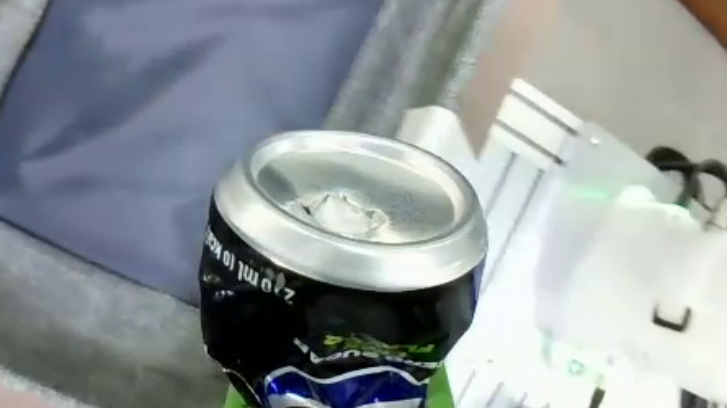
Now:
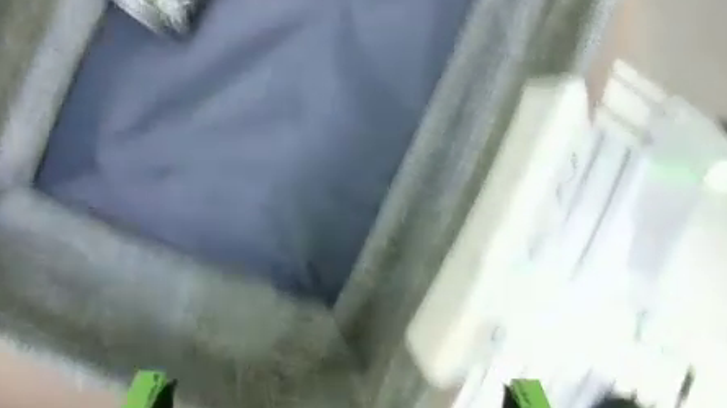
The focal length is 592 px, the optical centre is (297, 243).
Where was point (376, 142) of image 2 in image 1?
hidden
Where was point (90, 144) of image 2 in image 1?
[15, 159]
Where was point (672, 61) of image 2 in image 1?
[606, 85]
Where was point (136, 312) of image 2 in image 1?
[52, 315]
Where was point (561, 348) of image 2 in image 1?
[471, 361]
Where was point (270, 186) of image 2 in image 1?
[177, 202]
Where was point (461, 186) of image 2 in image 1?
hidden
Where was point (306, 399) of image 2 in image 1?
[206, 399]
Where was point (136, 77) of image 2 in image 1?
[58, 98]
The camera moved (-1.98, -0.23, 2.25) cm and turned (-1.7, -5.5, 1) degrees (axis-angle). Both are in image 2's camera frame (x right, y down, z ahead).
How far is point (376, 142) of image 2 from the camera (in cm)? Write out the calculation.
In image 1: hidden, so can't triangulate
Depth by eye ≈ 27.7 cm
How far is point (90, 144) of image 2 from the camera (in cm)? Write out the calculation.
In image 1: (15, 159)
Lens distortion: too large to triangulate
Depth by eye ≈ 27.1 cm
